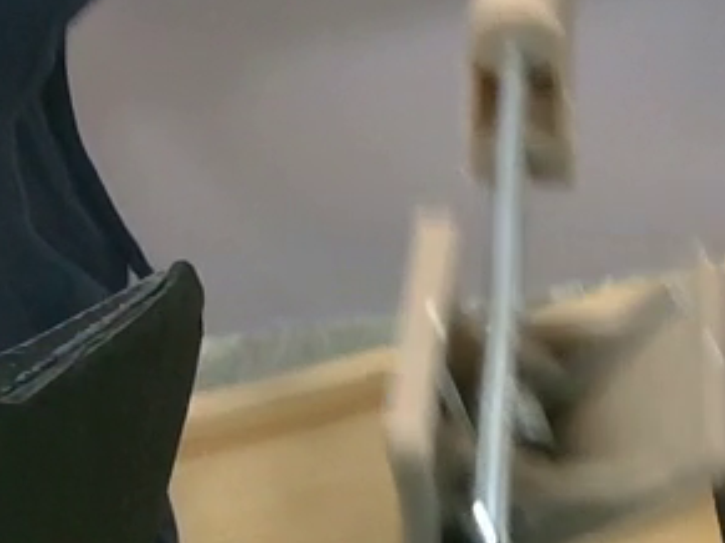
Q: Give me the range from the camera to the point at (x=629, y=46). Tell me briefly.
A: 46.7 centimeters, roughly.
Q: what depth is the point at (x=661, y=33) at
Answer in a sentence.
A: It's about 46.1 centimeters away.
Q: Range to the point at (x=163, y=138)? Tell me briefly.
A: About 50.4 centimeters.
